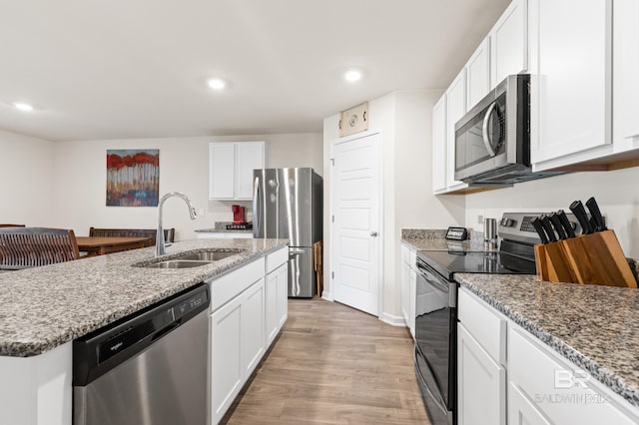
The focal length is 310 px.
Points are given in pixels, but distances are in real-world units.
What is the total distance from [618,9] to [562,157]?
1.50ft

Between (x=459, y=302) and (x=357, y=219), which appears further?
(x=357, y=219)

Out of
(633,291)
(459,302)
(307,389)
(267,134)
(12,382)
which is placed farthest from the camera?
(267,134)

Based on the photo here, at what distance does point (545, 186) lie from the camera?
1814 millimetres

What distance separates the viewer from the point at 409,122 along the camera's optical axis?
320 cm

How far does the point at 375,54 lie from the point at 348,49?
9.5 inches

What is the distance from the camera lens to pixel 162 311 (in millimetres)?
1062

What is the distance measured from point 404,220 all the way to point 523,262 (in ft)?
5.20

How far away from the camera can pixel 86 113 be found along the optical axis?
3.99 m

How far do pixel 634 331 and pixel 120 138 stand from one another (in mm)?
6412

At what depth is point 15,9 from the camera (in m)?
1.94

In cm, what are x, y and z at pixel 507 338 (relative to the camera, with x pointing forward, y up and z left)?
(92, -38, -56)

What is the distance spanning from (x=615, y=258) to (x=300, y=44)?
7.45 ft

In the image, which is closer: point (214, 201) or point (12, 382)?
point (12, 382)

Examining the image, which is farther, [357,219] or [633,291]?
[357,219]

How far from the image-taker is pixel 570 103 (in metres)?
1.08

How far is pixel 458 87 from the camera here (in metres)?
2.32

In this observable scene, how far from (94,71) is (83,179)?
138 inches

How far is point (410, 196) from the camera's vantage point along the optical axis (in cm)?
321

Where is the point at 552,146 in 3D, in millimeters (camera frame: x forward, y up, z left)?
(1180, 254, -893)

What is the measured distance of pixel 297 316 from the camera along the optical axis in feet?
11.0

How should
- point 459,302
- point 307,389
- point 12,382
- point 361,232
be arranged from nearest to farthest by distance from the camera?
point 12,382 < point 459,302 < point 307,389 < point 361,232

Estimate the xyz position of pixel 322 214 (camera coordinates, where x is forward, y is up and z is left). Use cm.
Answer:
(457, -4, -5)
